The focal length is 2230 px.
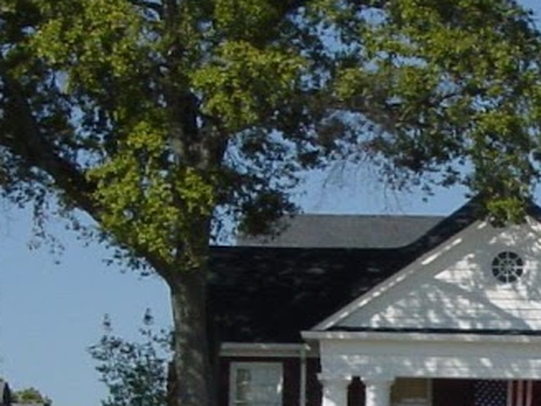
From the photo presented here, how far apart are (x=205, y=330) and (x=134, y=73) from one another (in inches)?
240

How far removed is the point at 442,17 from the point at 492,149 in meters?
2.32

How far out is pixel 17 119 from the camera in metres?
38.6

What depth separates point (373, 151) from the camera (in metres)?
37.7

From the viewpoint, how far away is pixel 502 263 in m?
41.2

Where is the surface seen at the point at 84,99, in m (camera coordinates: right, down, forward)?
(-3.14, -1.75, 38.58)

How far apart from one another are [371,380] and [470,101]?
7029 millimetres

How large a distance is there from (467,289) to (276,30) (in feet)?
21.8

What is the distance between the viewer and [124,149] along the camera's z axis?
119 ft

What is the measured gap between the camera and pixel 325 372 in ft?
135

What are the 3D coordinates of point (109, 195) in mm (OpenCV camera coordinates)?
(-2531, -114, 35757)

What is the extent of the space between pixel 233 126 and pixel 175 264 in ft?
11.4

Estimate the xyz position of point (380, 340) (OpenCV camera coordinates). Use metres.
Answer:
(2.00, 2.52, 40.79)

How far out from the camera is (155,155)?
36.3m

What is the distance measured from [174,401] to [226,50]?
1055cm

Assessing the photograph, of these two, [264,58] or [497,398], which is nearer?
[264,58]

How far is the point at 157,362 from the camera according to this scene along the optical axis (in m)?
43.5

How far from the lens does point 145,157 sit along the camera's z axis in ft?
120

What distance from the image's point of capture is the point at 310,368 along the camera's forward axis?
43.1 m
